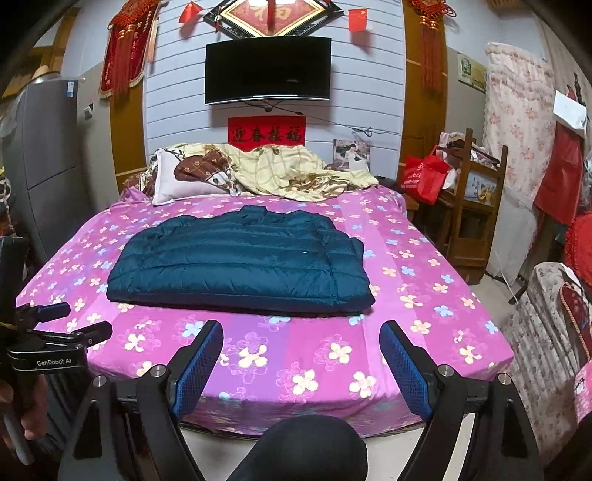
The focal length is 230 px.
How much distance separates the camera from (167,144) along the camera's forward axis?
1.243 meters

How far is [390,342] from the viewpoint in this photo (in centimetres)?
9.9

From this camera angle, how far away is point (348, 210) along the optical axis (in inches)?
34.38

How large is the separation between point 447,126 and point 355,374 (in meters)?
1.743

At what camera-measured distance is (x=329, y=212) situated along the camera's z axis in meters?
0.841

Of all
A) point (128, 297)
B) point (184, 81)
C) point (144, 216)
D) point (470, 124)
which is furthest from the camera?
point (470, 124)

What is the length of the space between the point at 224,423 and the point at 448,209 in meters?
1.373

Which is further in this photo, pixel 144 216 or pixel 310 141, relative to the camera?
pixel 310 141

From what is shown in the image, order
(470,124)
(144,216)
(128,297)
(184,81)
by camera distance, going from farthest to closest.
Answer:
1. (470,124)
2. (184,81)
3. (144,216)
4. (128,297)

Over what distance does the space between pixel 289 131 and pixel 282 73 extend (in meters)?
0.399

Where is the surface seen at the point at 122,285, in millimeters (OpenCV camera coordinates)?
(-381, 49, 385)

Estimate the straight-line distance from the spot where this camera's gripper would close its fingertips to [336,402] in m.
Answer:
0.220

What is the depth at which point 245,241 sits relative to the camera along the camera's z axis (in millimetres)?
450

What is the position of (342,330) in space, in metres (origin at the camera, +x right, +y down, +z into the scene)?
(0.076, 0.117, 0.376)

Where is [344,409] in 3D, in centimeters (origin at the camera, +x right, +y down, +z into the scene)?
(6.9, 21.8, 28.2)

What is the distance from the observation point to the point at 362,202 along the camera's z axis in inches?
36.84

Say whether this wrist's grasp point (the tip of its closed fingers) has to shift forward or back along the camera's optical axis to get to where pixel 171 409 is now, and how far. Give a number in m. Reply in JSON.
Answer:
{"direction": "back", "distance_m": 0.073}

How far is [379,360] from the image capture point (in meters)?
0.320

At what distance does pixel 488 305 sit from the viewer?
3.349ft

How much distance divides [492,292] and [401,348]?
65.21 inches

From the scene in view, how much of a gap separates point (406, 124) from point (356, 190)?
0.724m

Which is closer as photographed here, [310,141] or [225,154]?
[225,154]

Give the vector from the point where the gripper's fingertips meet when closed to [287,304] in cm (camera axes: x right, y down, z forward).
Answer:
(-2.0, 3.5, 25.4)

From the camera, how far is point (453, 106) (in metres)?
1.072

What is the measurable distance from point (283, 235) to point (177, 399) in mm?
453

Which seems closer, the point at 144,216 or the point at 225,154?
the point at 144,216

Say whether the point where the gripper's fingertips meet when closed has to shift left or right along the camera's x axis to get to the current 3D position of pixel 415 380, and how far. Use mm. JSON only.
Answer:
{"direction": "right", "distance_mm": 44}
